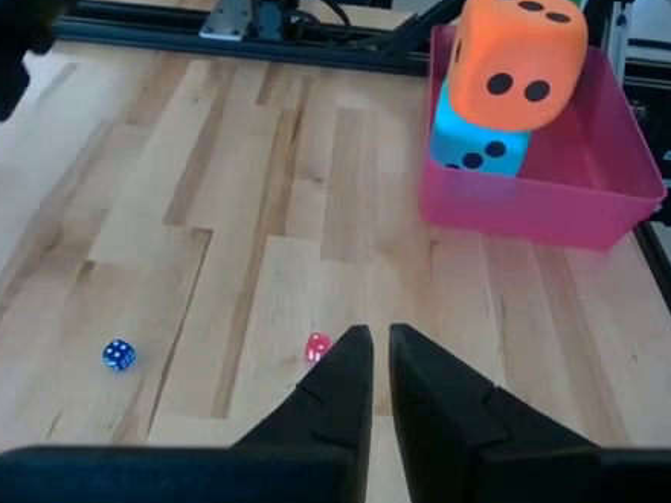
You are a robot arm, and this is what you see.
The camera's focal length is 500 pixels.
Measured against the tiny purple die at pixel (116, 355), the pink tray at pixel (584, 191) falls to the right in the image.
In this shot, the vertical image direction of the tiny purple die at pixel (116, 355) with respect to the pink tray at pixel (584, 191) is down.
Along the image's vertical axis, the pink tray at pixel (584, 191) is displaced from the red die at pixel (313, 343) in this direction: up.
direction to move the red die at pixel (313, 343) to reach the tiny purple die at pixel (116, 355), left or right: left
